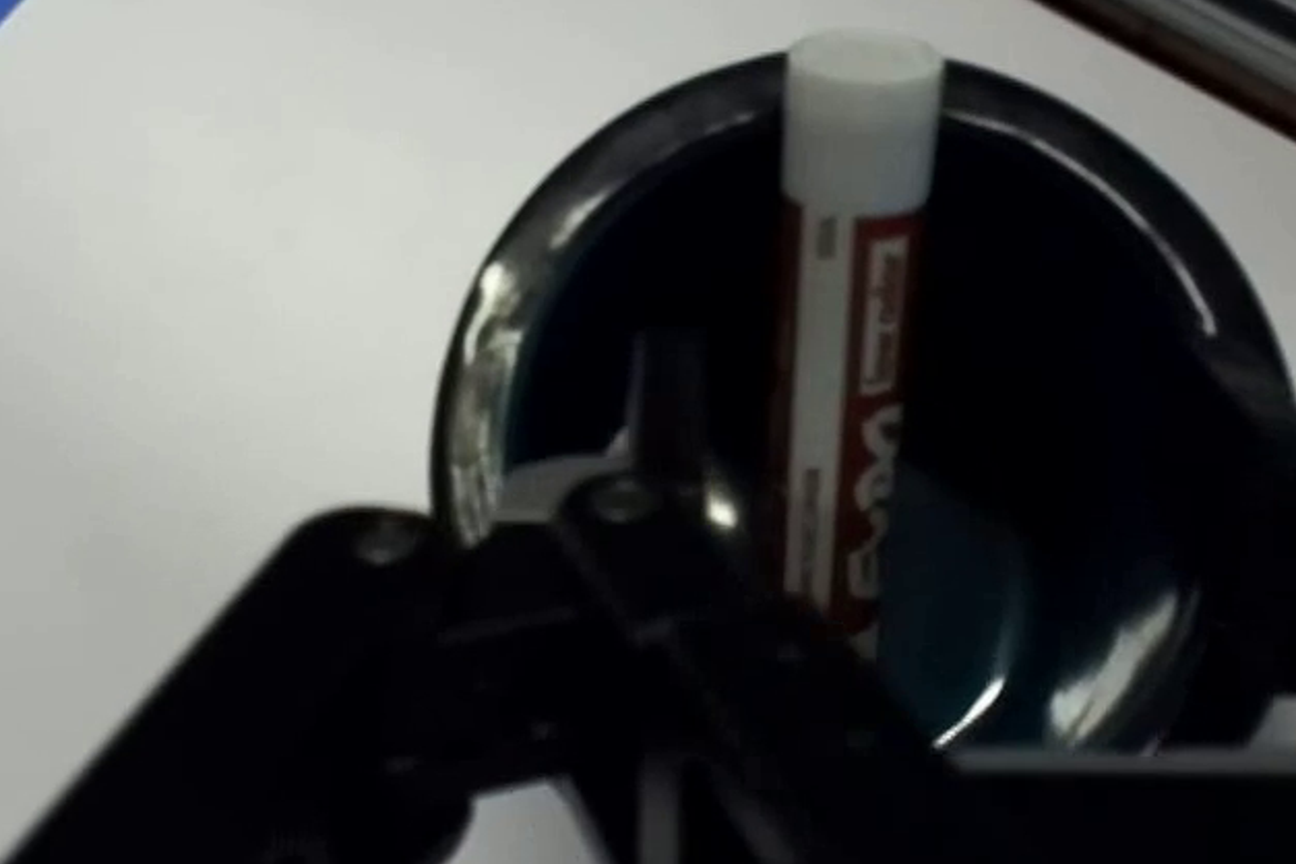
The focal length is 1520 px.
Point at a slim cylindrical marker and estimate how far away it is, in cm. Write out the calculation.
Location: (860, 75)
Edges: (778, 335), (904, 346)
Size in pixels = sqrt((904 - 778)**2 + (346 - 335)**2) = 126 px
True size ~ 1.6 cm
Distance from the camera = focal length * true size / size in pixels = 1520 * 1.6 / 126 = 19.3 cm
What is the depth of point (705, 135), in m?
0.19
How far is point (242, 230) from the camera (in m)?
0.28
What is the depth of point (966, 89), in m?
0.19
